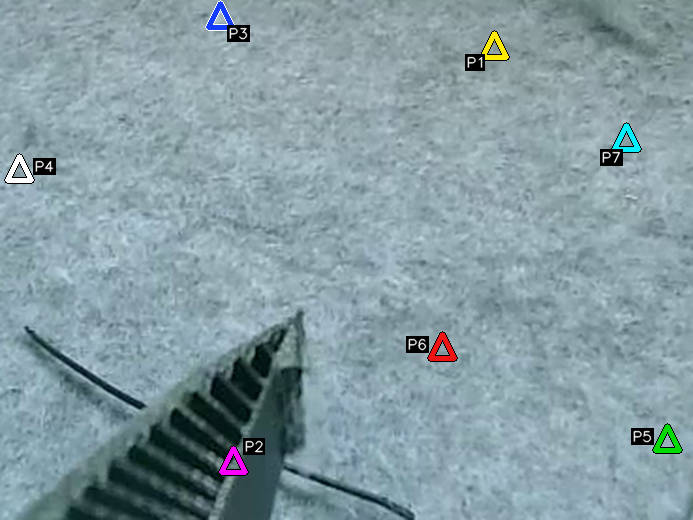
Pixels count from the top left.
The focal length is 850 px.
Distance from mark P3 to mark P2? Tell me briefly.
~8.3 inches
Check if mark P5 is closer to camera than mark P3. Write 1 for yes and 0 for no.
1
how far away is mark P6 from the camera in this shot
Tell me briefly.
Roughly 8.1 inches from the viewpoint.
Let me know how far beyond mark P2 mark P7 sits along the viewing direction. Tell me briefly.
by 5.2 inches
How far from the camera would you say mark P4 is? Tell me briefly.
10.0 inches or so.
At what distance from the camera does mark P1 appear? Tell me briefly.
10.4 inches or so.
